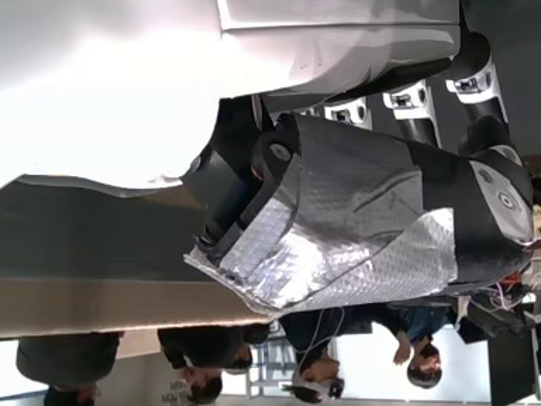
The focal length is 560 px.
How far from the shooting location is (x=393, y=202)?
0.129 meters

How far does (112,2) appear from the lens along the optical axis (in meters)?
0.088

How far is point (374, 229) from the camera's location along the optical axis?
0.126 m

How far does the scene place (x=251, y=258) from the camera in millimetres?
121
